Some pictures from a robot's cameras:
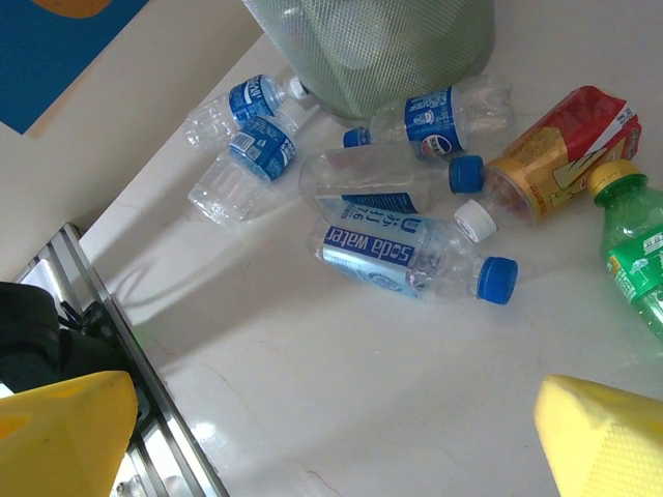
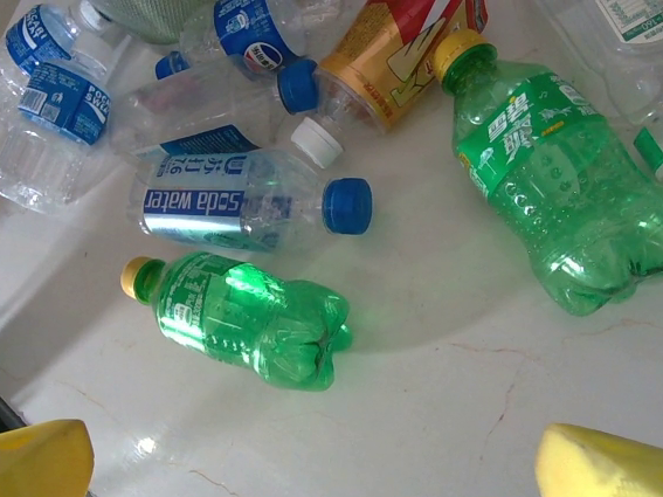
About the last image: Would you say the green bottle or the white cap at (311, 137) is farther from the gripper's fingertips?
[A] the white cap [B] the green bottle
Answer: A
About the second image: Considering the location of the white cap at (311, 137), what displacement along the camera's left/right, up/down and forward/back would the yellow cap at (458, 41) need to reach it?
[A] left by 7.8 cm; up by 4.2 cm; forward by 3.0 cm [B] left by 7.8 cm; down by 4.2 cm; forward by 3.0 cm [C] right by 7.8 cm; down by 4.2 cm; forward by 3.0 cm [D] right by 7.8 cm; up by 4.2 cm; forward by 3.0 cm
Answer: B
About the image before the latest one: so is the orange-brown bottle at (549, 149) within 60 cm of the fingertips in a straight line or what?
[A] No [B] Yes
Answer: B
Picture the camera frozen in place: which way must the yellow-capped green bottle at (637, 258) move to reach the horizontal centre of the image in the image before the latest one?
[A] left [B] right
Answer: A
